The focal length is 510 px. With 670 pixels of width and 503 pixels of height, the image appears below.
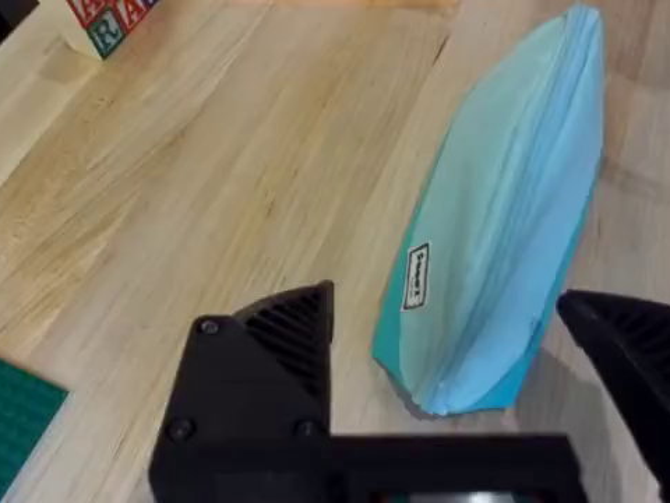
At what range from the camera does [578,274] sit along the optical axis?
0.288 metres

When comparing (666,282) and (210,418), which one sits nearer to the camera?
(210,418)

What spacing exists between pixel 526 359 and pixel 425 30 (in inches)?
10.04

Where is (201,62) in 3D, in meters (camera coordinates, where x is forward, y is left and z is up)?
(0.377, 0.098, 0.139)

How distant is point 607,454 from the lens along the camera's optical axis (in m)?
0.245

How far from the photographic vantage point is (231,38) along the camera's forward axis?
0.386 meters

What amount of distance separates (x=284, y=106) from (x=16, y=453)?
0.843 feet

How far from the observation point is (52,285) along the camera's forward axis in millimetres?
302

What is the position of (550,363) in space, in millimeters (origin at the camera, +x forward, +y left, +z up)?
(266, -113, -59)

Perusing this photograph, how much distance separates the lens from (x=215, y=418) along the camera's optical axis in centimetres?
11.0

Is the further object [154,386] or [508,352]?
[154,386]

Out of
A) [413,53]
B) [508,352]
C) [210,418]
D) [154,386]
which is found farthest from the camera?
[413,53]

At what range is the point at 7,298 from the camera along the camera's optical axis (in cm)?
30.0

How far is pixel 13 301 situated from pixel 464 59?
1.090 ft

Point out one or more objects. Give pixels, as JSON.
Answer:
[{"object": "light blue fabric pouch", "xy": [503, 222]}]

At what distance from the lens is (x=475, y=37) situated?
0.373m

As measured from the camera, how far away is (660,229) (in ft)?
0.975

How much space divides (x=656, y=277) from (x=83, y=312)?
0.326 m
